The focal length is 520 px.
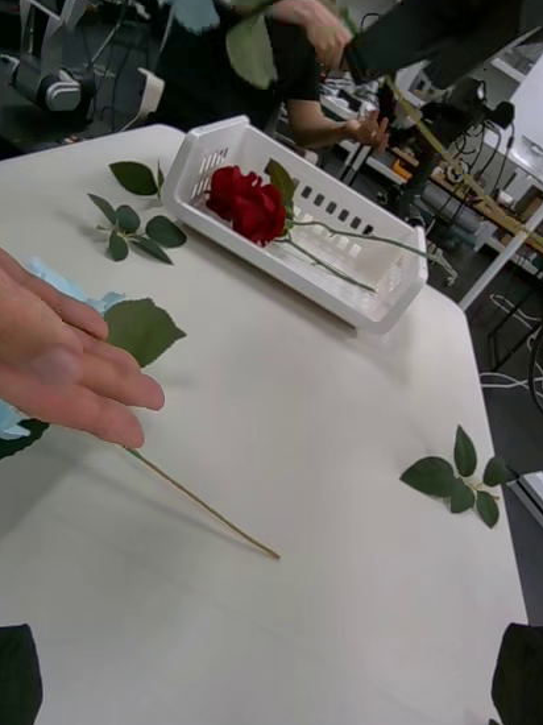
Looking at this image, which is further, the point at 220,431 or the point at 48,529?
the point at 220,431

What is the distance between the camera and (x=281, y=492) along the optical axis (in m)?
0.440

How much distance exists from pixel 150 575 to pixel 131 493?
64 mm

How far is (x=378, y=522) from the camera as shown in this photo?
0.470 m

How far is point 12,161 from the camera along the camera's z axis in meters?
0.650

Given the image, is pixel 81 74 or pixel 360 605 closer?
pixel 360 605

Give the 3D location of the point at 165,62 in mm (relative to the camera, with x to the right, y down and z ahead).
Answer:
(-297, -839, 1472)

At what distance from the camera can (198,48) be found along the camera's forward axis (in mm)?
1404

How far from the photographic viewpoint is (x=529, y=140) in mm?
2434

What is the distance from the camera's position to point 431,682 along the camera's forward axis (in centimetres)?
36.7

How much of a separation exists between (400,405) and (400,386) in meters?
0.044

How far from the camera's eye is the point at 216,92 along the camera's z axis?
4.771 ft

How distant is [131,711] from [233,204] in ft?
2.149

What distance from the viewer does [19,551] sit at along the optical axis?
11.84 inches

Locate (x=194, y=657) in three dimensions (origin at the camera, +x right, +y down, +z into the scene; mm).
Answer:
(-46, 178, 302)

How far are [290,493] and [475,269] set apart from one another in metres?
4.659

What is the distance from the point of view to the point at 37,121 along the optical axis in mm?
2208

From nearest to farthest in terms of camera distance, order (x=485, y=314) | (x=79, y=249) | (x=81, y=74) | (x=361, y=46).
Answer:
(x=361, y=46) < (x=79, y=249) < (x=81, y=74) < (x=485, y=314)

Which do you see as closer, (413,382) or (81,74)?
(413,382)

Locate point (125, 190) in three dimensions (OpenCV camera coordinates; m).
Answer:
(-0.206, -0.243, 0.740)

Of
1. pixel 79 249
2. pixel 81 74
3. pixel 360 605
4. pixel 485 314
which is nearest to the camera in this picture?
pixel 360 605

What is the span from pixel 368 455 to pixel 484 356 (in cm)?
304.9

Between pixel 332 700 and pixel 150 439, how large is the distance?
228mm
